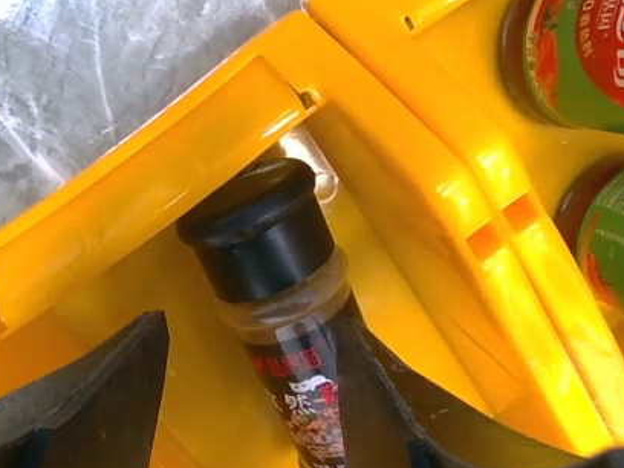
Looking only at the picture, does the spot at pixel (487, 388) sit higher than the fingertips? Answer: No.
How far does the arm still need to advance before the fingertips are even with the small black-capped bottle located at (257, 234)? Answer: Approximately 0.9 inches.
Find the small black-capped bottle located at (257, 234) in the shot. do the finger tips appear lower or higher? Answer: Lower.
